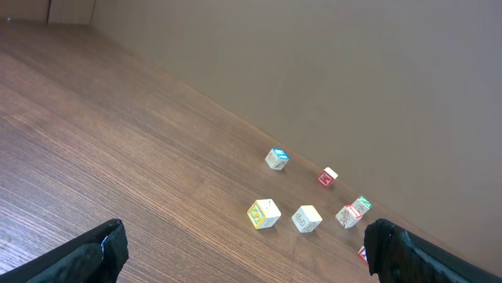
(1) How much more must the gripper move forward for its fingers to be level with the point located at (264, 212)? A rough figure will do.
Solution: About 19 cm.
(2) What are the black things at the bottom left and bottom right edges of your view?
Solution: Your gripper's fingers
(3) Quick one: is the point located at (264, 212) leftward of the tool tip?
Solution: No.
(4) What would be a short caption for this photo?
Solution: Small colourful blocks on a wooden surface
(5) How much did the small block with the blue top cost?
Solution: Can't tell its price from the photo
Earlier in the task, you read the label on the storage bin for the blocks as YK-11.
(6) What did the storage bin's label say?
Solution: YK-11
